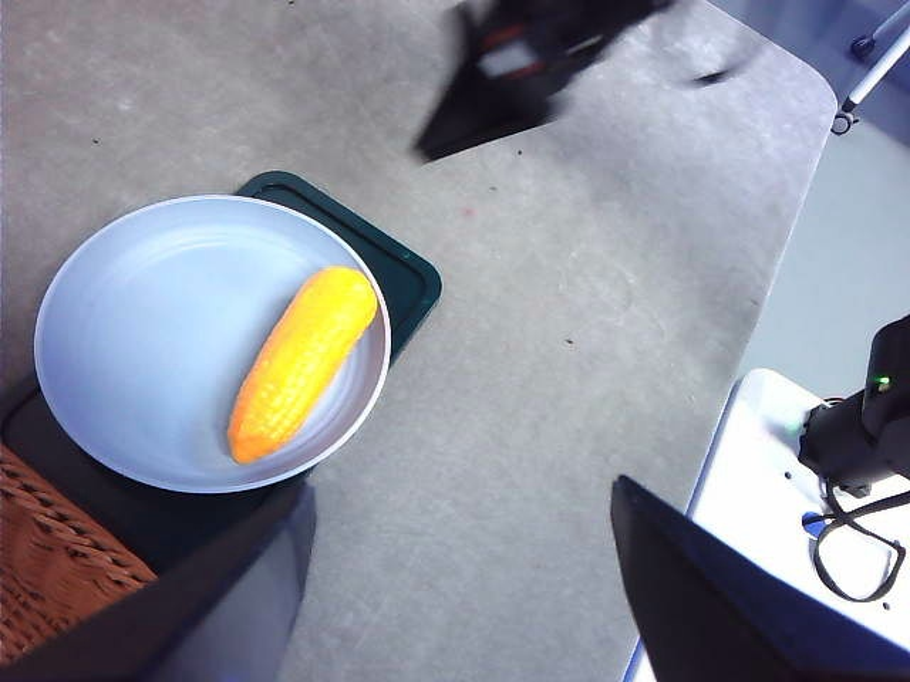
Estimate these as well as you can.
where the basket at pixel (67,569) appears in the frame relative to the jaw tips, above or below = below
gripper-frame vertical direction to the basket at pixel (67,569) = down
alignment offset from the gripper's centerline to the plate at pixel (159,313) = left: 7.8 inches, then down: 2.3 inches
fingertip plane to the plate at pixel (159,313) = 11.5 inches
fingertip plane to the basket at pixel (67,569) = 5.6 inches
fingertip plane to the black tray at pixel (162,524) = 7.9 inches
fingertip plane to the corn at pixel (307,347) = 10.2 inches
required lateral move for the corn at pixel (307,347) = left
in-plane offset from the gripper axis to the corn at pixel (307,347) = left: 3.8 inches, then down: 2.7 inches
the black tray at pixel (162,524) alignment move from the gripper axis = left: 6.7 inches, then down: 6.0 inches
